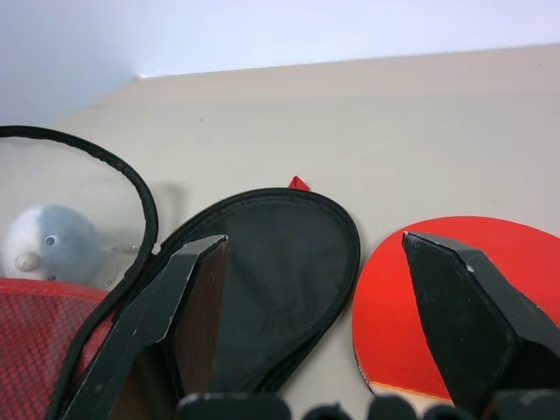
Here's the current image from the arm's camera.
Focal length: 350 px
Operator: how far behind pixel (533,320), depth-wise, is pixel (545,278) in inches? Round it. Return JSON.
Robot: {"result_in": 5}
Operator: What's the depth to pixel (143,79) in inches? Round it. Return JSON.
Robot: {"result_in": 33}
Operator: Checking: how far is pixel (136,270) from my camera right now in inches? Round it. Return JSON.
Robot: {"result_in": 11}
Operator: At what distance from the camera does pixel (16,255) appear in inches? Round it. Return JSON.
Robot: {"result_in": 10}
